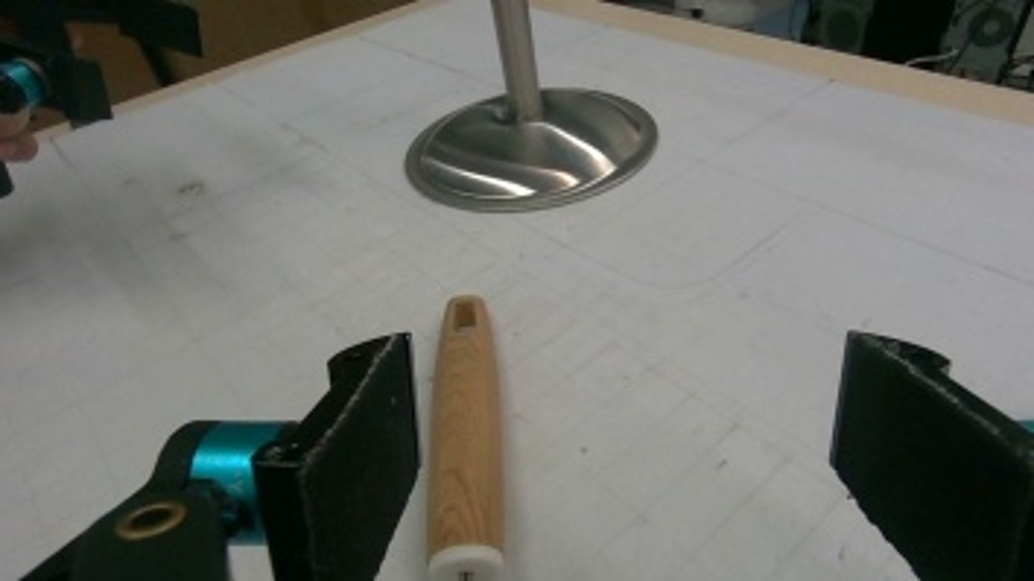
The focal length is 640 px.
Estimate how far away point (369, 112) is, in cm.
44.0
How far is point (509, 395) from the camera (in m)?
0.23
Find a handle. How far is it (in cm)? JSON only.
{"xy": [468, 486], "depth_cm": 18.3}
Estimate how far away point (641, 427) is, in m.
0.22
